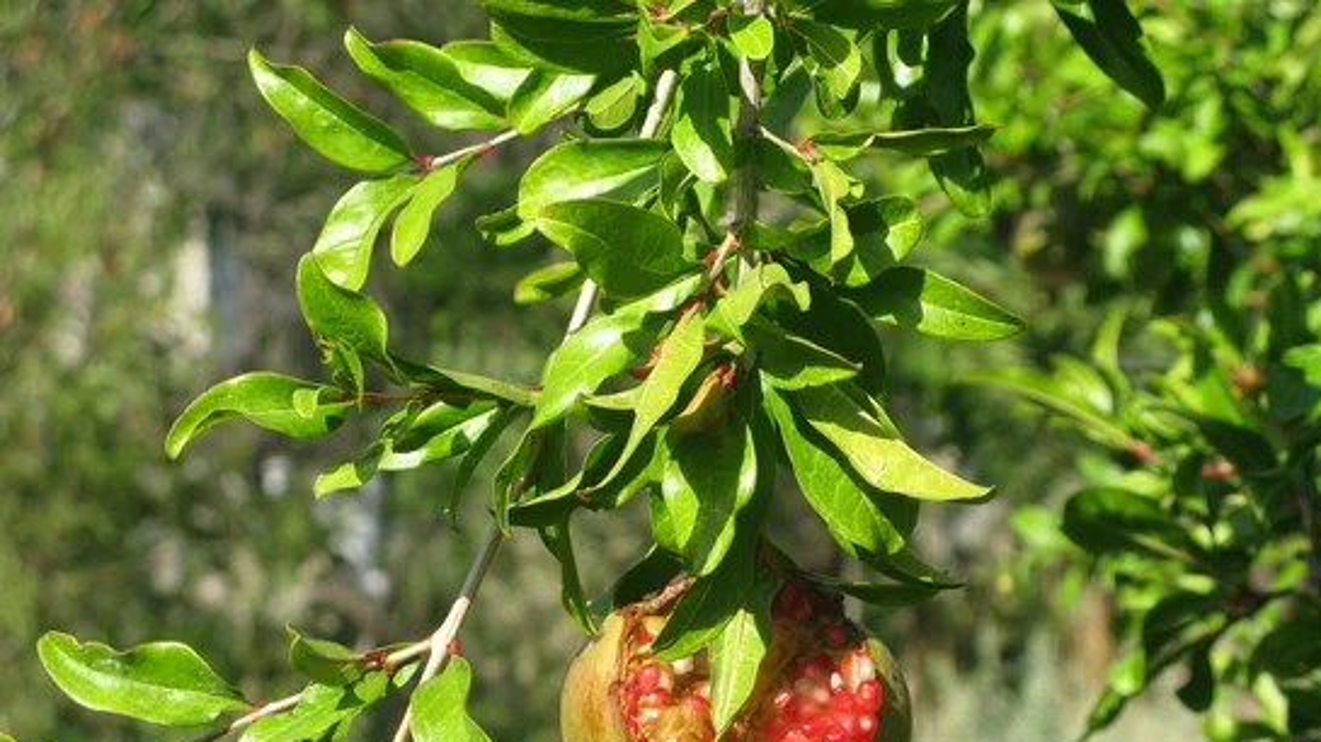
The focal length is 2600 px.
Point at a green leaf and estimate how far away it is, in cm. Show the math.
Position in the image: (139, 682)
Endpoints: (42, 660), (248, 706)
Size in the image = √((248 − 42)² + (706 − 660)²) = 211 px
Physical size ≈ 5.1 cm
Depth = focal length × physical size ÷ size in the image = 2600 × 5.1 ÷ 211 = 62.8 cm
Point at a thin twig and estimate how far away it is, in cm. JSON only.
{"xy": [430, 668], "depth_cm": 61.7}
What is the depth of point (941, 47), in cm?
72.2
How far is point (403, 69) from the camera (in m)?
0.659
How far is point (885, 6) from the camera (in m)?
0.607
